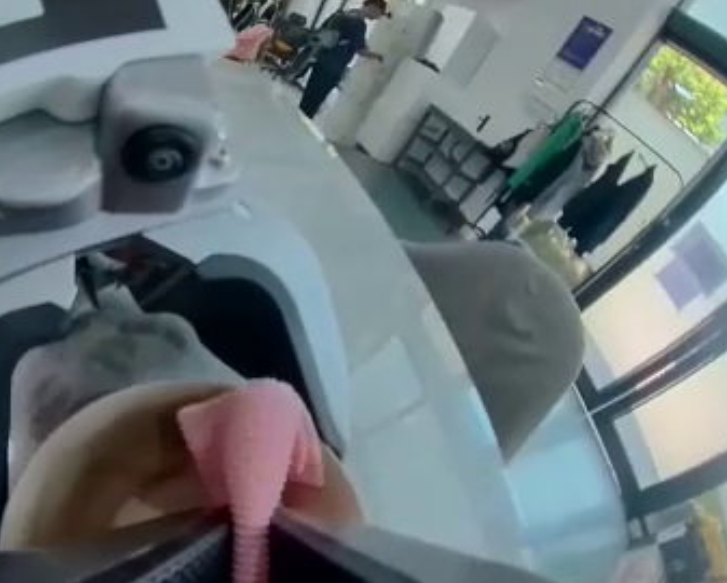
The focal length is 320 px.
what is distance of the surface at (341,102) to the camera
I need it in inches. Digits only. 128.9
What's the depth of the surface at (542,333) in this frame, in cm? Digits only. 51.8
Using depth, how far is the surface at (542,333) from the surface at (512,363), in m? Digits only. 0.068
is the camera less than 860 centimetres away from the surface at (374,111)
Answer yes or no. yes
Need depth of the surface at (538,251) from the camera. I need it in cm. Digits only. 293.0
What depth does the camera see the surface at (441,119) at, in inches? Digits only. 125.7
